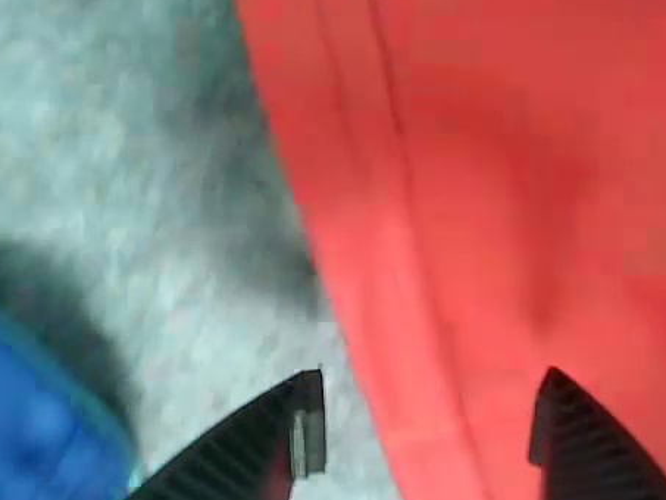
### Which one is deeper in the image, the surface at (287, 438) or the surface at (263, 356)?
the surface at (263, 356)

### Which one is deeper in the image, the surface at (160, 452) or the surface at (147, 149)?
the surface at (160, 452)

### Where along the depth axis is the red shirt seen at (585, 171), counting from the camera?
168 millimeters

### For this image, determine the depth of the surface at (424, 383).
176 millimeters

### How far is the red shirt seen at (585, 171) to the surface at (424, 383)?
68 millimeters

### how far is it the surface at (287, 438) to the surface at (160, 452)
85 millimeters

